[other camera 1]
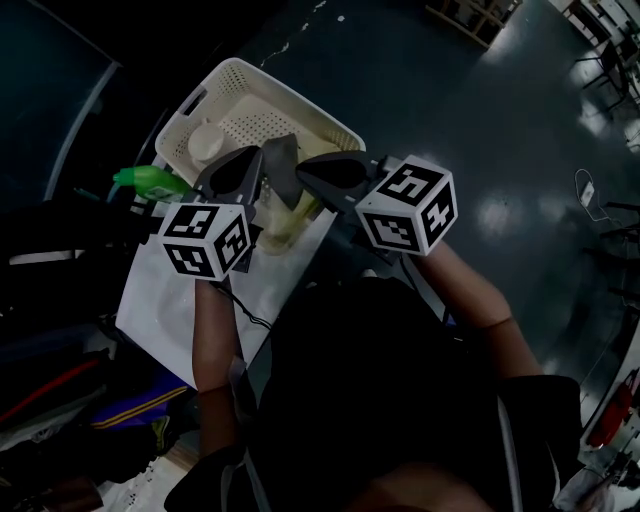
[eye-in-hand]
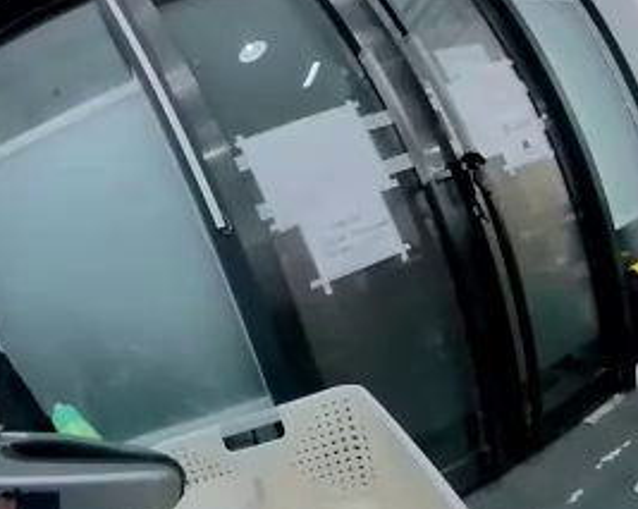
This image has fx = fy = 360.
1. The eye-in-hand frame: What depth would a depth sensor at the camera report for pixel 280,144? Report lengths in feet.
4.3 feet
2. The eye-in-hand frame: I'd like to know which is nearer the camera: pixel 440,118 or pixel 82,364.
pixel 82,364
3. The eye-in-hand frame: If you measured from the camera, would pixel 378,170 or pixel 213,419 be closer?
pixel 213,419
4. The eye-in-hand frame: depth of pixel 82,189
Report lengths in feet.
3.6 feet
